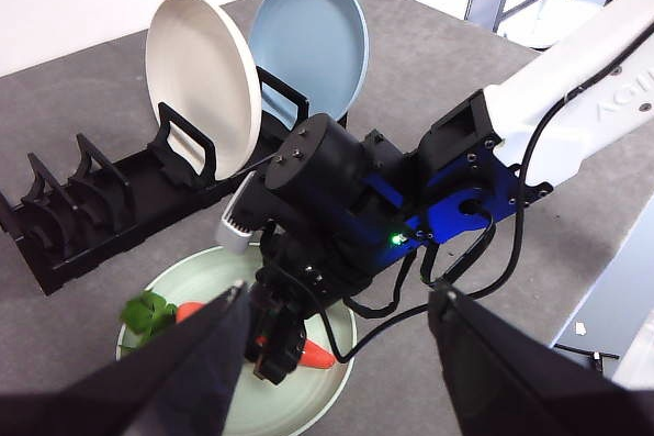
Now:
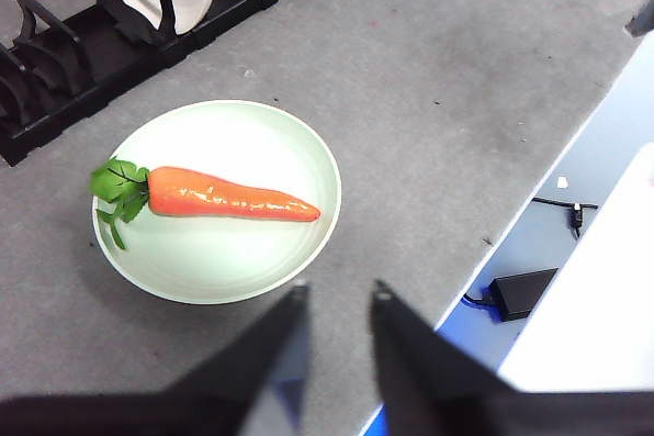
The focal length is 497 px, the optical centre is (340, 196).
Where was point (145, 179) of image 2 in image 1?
[172, 314]
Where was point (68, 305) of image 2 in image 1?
out of view
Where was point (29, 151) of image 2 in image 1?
[65, 281]
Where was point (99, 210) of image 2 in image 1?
[123, 345]
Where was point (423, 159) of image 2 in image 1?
hidden
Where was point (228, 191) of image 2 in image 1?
hidden
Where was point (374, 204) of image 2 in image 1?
[388, 355]
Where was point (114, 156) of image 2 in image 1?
[146, 291]
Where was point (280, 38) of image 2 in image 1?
hidden
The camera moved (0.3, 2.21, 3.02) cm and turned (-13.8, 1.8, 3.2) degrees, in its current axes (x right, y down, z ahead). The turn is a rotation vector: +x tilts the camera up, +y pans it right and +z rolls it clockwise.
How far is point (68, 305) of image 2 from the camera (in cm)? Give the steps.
Same point in image 1: out of view, so can't triangulate
Estimated depth: about 38.3 cm
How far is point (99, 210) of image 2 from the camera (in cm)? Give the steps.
Same point in image 1: (123, 345)
Lens distortion: small
Corrected for the turn = (123, 345) rotated by (13.8, -1.8, -3.2) degrees = (119, 234)
Shift in y = 234 - 210 = 24 px
Pixels from centre = 234 - 196 = 38 px
Depth = (focal length * move down - pixels from centre * move ahead) / shift = (497 * 2.21 - 38 * 3.02) / 24 = (1098.37 - 114.76) / 24 = 983.61 / 24 = 41.0 cm
